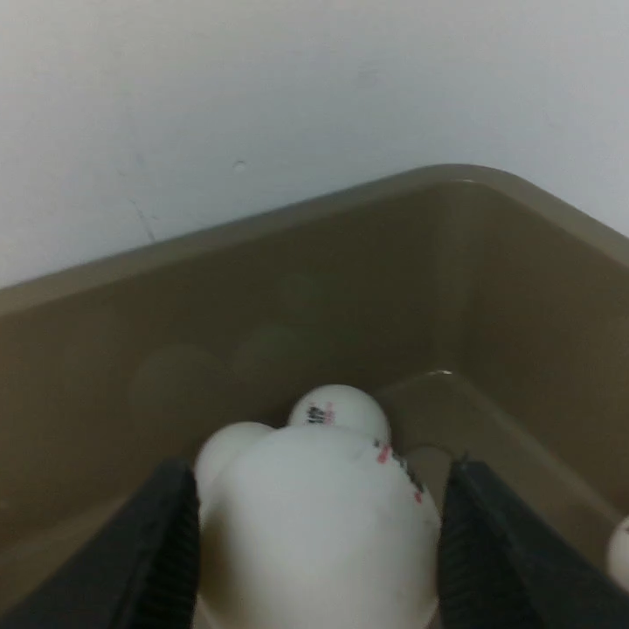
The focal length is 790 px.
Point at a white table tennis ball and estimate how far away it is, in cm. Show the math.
Pixel: (335, 404)
Edges: (299, 401), (386, 418)
Size in pixels = √((386 - 299)² + (418 - 401)²) = 89 px
True size ≈ 3.5 cm
Distance from the camera = focal length × true size / size in pixels = 790 × 3.5 / 89 = 31.1 cm
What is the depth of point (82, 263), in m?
0.291
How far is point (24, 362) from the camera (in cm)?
26.9
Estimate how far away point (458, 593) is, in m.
0.108
